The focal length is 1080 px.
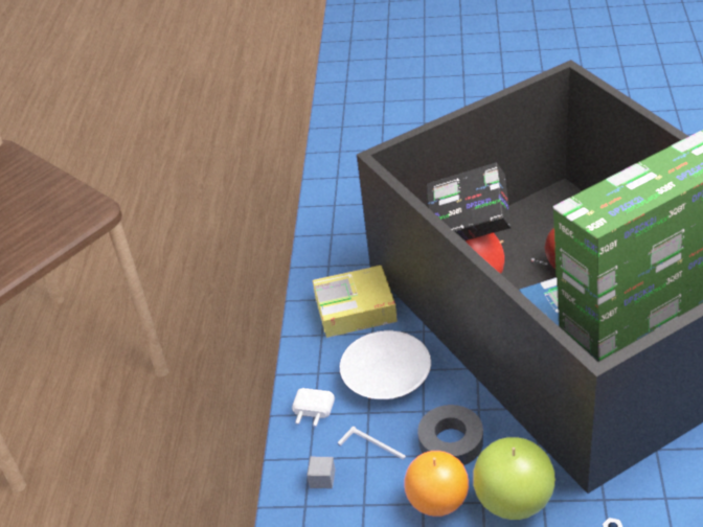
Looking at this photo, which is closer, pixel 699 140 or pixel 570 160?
pixel 699 140

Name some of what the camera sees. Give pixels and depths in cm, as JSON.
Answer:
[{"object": "box", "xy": [355, 301], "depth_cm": 122.0}, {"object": "block", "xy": [321, 472], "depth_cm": 105.9}, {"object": "hex key", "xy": [371, 440], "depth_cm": 110.5}]

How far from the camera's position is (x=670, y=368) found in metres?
0.982

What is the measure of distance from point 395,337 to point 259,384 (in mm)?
1178

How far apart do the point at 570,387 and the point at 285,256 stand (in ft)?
5.564

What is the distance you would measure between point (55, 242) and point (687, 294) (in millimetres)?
1301

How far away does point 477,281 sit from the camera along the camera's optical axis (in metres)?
1.051

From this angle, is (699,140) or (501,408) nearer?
(699,140)

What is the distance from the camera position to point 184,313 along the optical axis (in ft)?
8.251

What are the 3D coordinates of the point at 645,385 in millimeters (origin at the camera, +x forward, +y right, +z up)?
(975, 267, -110)

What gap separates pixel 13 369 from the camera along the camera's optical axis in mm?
2437

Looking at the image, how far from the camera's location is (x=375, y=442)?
3.618 feet

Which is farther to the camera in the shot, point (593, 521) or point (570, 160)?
point (570, 160)

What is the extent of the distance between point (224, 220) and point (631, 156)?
164.2 centimetres

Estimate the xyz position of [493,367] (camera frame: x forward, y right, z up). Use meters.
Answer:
(1.105, 0.145, -0.106)

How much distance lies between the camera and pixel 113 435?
2.266m

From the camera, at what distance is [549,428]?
3.435 feet

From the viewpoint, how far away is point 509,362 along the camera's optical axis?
1.063m
